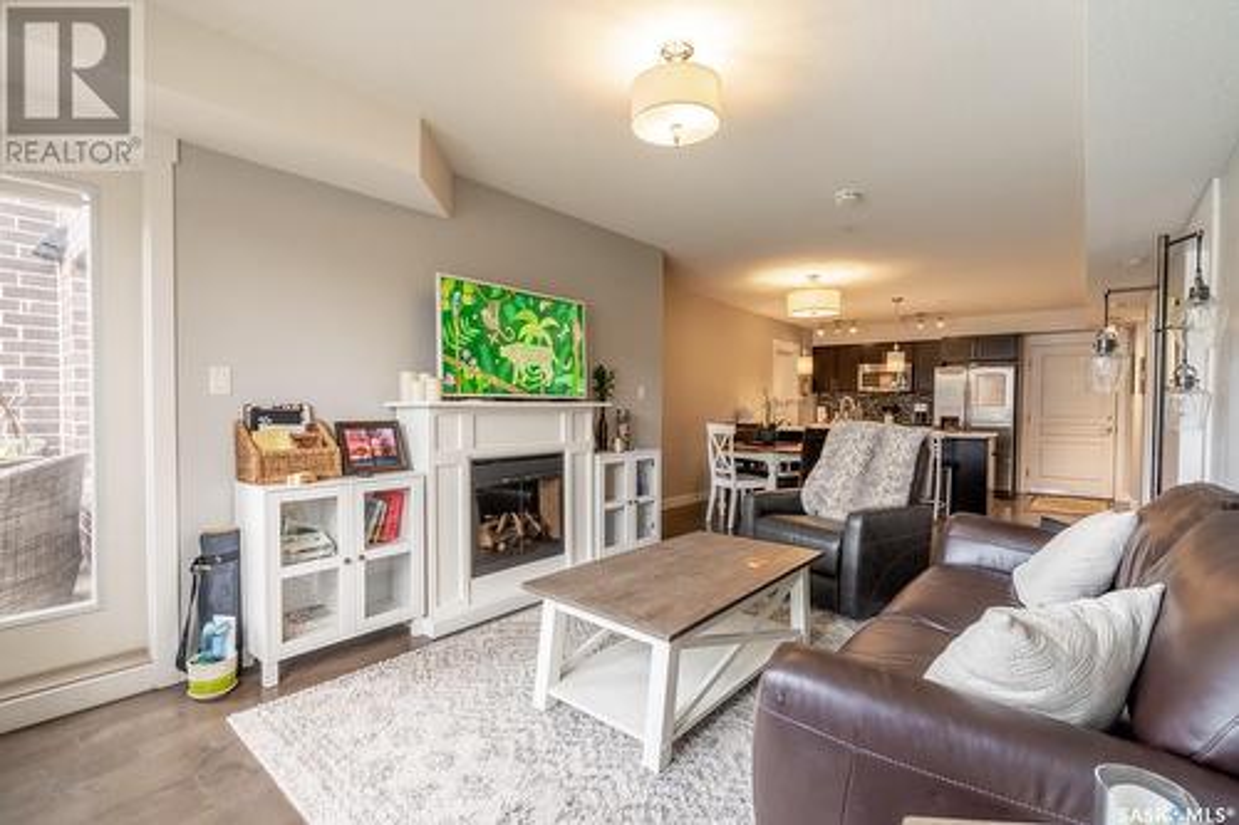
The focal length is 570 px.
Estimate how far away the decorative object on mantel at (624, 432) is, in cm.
420.5
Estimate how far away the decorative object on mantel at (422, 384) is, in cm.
287.1
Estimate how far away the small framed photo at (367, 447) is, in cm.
275.0
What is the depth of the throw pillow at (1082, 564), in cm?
172.2
